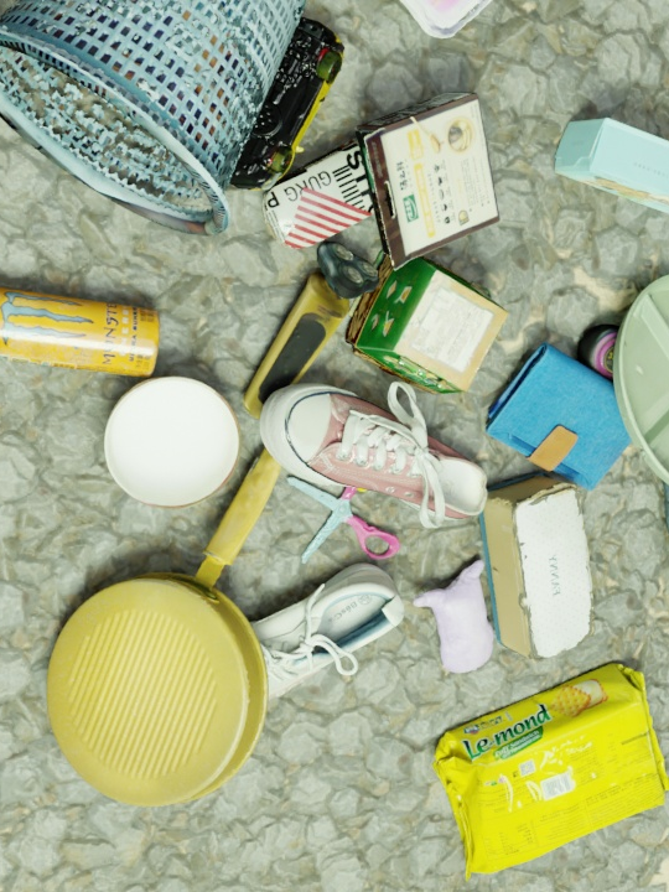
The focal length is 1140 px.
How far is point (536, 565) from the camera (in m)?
1.069
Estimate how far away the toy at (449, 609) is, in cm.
110.7
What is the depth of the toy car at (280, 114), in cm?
94.3
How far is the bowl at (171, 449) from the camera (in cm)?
97.2
